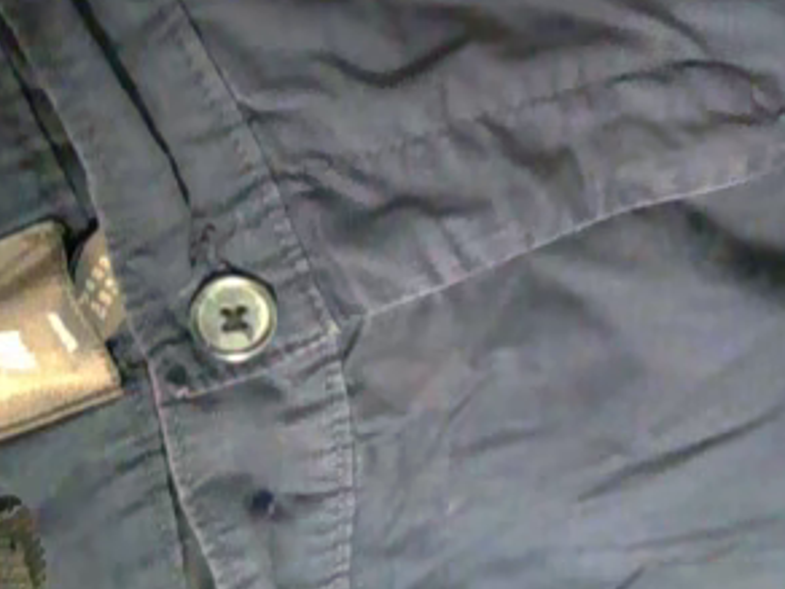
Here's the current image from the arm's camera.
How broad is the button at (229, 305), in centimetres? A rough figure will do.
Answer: Somewhere near 2 centimetres.
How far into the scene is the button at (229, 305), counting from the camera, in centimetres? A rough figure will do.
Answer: Approximately 19 centimetres.
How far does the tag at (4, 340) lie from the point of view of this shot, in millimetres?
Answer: 170 millimetres.
